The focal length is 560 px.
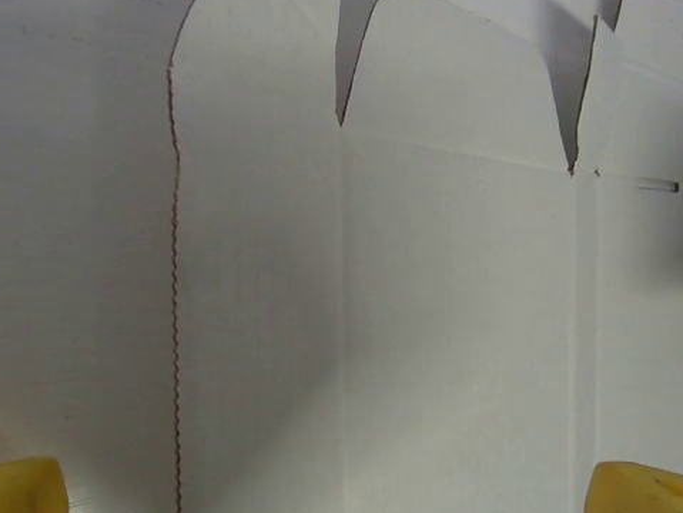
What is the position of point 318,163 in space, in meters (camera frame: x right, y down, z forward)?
(-0.006, -0.022, 0.136)

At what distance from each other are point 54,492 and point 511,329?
141 millimetres

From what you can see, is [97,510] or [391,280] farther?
[391,280]

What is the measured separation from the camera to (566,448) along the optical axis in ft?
0.676

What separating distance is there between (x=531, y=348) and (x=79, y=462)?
14.5 centimetres

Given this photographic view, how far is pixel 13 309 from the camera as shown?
0.096 metres

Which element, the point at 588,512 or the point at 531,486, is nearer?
the point at 588,512

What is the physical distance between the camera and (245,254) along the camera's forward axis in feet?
0.407

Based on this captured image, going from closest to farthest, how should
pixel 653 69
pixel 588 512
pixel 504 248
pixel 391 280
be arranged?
pixel 588 512 → pixel 391 280 → pixel 504 248 → pixel 653 69

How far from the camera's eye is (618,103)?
0.742 ft

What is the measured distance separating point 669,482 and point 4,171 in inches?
4.61

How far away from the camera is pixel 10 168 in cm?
9.6

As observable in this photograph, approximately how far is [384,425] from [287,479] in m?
0.032

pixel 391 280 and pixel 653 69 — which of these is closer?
pixel 391 280

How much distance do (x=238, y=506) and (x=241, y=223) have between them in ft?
0.210

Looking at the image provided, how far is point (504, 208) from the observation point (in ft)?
0.595

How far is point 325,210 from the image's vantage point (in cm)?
13.8

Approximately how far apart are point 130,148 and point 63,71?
0.058 ft

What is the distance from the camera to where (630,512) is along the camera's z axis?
0.264ft

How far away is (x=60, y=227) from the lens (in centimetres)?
10.1

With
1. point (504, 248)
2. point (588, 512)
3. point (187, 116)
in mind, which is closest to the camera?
point (588, 512)

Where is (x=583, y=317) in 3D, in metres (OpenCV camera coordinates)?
(0.090, 0.023, 0.212)

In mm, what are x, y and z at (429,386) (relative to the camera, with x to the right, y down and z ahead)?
(25, 38, 161)
